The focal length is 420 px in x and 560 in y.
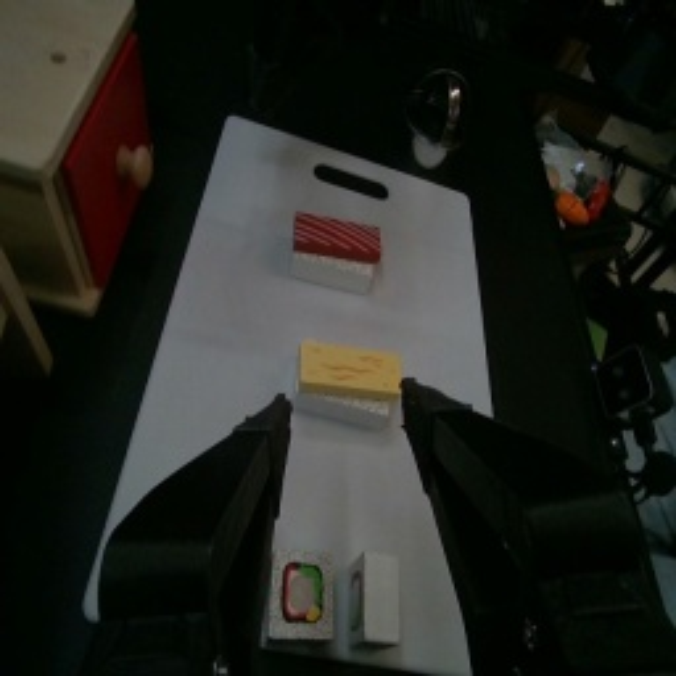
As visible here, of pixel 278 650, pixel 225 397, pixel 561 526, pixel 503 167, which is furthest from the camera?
pixel 503 167

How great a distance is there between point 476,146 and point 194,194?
31.3 cm

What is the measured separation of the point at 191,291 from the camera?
12.36 inches

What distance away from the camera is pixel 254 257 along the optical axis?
33.9 cm

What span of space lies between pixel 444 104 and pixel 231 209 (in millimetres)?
229

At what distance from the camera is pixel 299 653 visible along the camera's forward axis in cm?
23.4

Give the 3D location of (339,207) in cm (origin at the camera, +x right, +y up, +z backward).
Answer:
(0.0, 9.3, -38.3)

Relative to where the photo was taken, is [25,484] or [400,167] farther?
[400,167]

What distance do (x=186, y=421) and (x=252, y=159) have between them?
0.653 feet

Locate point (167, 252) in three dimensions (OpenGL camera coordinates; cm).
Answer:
(-13.5, 5.3, -32.6)

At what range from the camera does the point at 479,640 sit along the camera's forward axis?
0.099m

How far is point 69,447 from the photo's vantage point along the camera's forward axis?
0.253 m

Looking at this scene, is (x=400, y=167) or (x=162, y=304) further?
(x=400, y=167)

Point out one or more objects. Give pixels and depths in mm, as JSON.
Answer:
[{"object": "red-striped salmon", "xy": [339, 233], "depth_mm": 330}, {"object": "black worktop", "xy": [542, 371], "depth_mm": 360}, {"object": "white mat", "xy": [236, 344], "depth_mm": 304}]

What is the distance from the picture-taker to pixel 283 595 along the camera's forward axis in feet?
0.732

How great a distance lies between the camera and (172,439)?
268mm

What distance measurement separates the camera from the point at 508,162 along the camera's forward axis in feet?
1.544

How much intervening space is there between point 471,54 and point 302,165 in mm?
312
